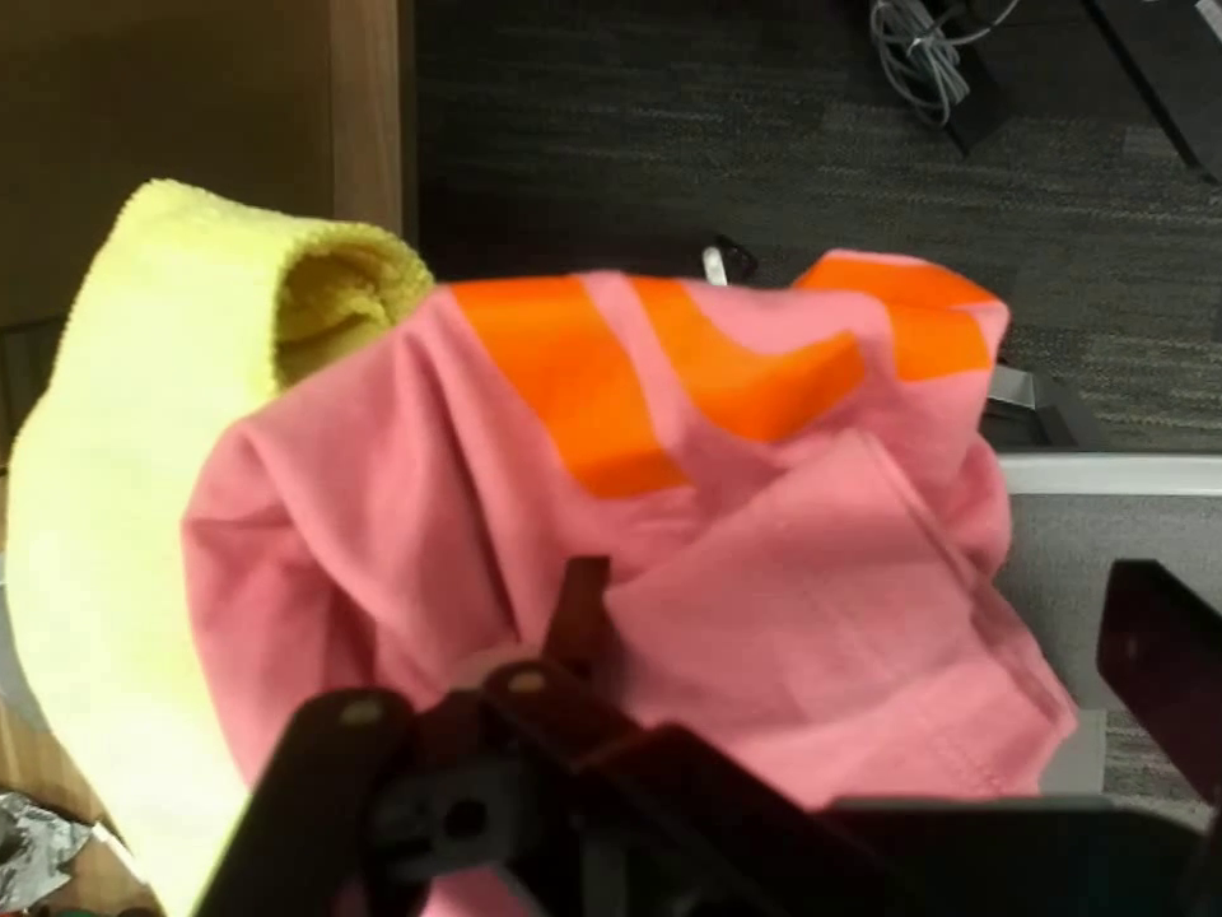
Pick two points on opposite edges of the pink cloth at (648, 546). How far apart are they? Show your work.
Actual span ≈ 14.3 cm
Endpoints: (189, 585), (1008, 517)
Span in the image = √((1008 − 189)² + (585 − 517)²) = 822 px
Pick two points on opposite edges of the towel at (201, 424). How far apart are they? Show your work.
Actual span ≈ 12.8 cm
Endpoints: (78, 765), (277, 214)
Span in the image = √((277 − 78)² + (765 − 214)²) = 586 px
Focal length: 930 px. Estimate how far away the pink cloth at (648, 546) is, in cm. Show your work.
Distance = focal length × actual span / span in the image = 930 × 14.3 / 822 = 16.2 cm
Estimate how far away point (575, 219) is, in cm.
123.1
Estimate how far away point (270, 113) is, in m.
0.44
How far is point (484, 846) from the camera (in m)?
0.11
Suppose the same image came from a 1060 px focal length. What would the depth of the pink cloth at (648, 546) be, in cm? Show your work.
Distance = focal length × actual span / span in the image = 1060 × 14.3 / 822 = 18.4 cm
